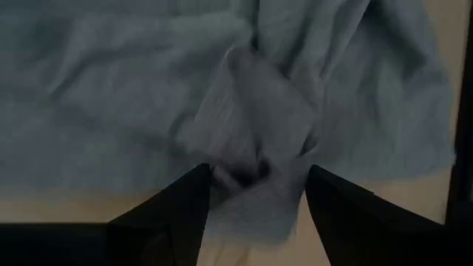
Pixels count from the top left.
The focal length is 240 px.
- In the gripper frame, what is the left/right and up/down move toward the cloth at pixel (x=254, y=148)? Round it.
- Left: 0 centimetres / up: 1 centimetre
